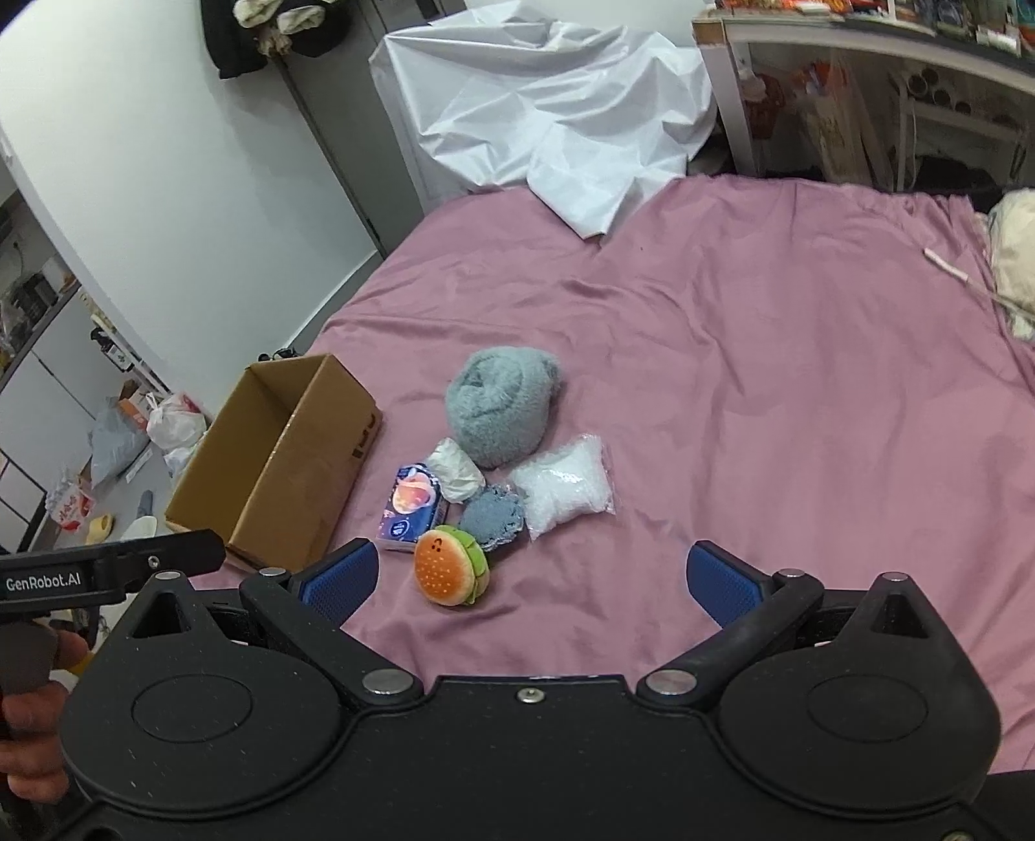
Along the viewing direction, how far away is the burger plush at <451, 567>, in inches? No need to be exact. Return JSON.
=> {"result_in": 11}
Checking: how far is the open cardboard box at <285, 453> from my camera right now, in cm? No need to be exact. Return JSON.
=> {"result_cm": 35}
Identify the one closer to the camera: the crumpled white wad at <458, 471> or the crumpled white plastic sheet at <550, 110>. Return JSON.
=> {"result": "crumpled white wad"}
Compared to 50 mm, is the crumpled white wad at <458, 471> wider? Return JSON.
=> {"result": false}
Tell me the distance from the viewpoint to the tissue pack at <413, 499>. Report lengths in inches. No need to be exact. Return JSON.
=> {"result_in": 14}
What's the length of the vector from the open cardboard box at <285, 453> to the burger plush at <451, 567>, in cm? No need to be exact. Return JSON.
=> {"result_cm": 17}
